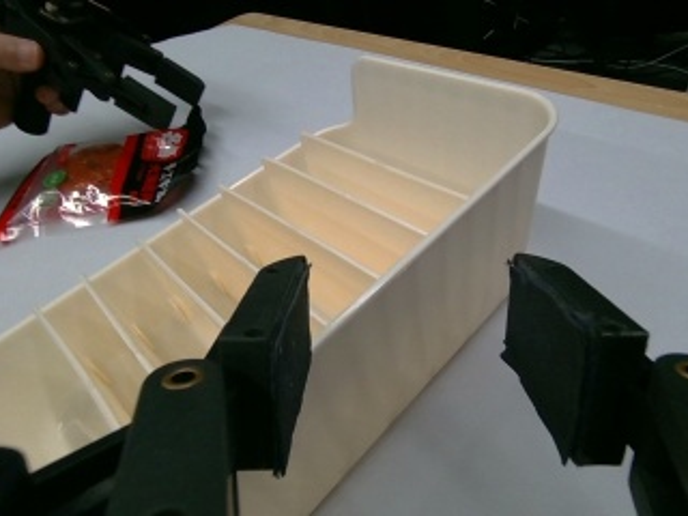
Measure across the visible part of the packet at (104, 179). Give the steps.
Real span ≈ 15.1 cm
Edge pixels: (2, 209), (199, 153)
Span in the image = √((199 − 2)² + (209 − 153)²) = 205 px
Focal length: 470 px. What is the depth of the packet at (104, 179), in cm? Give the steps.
Distance from the camera = focal length × real span ÷ span in the image = 470 × 15.1 ÷ 205 = 34.6 cm
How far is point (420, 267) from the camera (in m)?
0.14
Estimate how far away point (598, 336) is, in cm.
6.7
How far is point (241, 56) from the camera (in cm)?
52.6
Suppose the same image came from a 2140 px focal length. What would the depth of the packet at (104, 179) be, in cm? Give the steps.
Distance from the camera = focal length × real span ÷ span in the image = 2140 × 15.1 ÷ 205 = 157.6 cm
